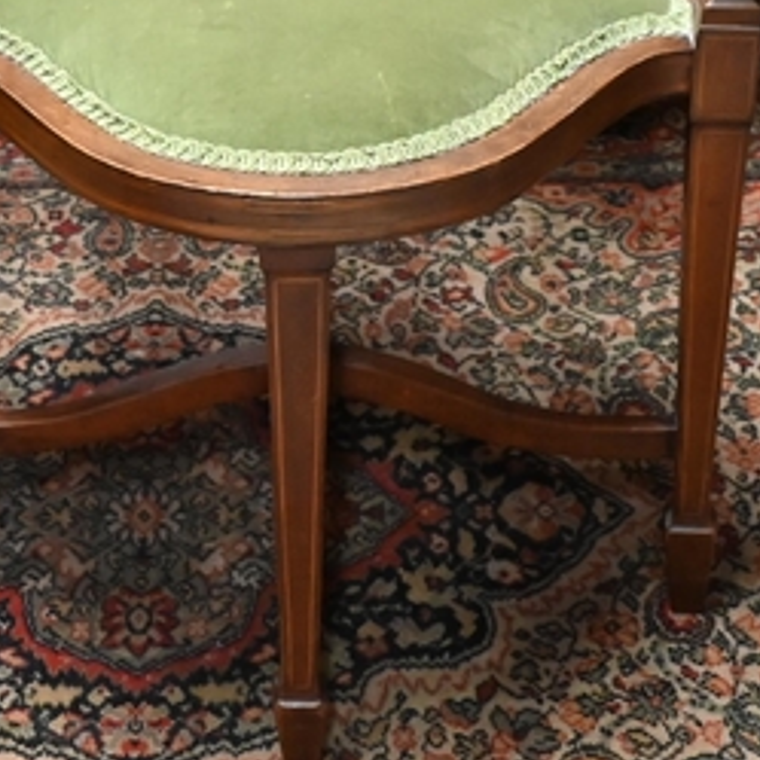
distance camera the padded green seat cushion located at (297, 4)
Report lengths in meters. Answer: 1.67m.
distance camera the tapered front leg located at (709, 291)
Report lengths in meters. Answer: 1.83m.
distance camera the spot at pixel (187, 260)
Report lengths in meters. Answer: 2.29m.
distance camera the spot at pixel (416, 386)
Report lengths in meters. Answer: 1.98m.
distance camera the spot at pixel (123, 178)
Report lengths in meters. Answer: 1.63m.
